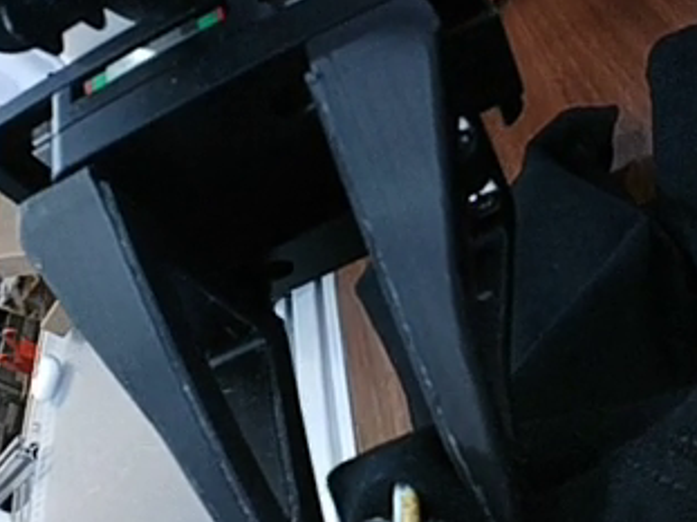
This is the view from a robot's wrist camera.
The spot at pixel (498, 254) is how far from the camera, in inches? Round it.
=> Close to 6 inches.
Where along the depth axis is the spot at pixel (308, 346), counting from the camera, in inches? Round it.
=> Somewhere near 17 inches.
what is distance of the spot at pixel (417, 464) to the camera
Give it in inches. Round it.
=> 4 inches.
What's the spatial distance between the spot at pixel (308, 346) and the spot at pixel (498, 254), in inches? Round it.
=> Close to 12 inches.
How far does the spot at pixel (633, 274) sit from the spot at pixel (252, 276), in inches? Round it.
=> The distance is about 6 inches.
